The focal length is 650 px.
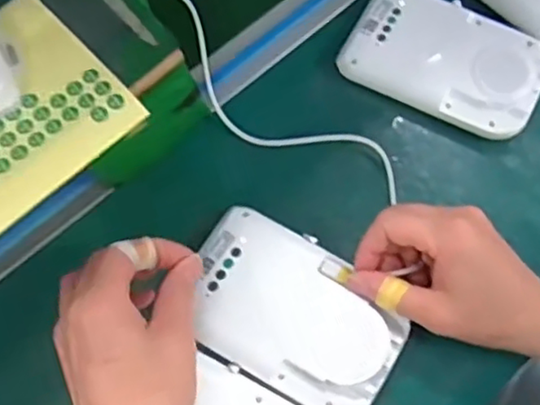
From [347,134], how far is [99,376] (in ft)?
0.804

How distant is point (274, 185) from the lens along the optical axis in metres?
0.506

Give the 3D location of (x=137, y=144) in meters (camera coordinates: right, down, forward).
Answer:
(-0.095, -0.042, 0.497)

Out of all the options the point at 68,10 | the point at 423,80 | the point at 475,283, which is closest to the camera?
the point at 475,283

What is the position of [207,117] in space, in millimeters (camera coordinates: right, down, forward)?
(-46, -64, 506)

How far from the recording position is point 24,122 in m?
0.414

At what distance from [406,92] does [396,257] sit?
5.18 inches

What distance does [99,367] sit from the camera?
1.149 ft

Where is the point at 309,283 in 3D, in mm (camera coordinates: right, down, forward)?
(27, 55, 445)

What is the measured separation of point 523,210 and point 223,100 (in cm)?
24.2

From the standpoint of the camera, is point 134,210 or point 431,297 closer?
point 431,297

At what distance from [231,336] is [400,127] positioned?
200 millimetres

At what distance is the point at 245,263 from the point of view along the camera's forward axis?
45.4cm

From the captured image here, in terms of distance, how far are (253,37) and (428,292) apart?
0.824 ft

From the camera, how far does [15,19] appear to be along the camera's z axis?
433mm

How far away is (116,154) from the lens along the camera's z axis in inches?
19.65

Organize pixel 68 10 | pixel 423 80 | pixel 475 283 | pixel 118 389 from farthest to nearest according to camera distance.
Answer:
pixel 423 80 > pixel 68 10 > pixel 475 283 > pixel 118 389

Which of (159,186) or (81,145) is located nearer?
(81,145)

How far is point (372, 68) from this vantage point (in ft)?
1.618

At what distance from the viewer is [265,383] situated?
0.434 m

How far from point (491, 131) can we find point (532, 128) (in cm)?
3.8

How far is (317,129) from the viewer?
0.499 m

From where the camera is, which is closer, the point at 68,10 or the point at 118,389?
the point at 118,389
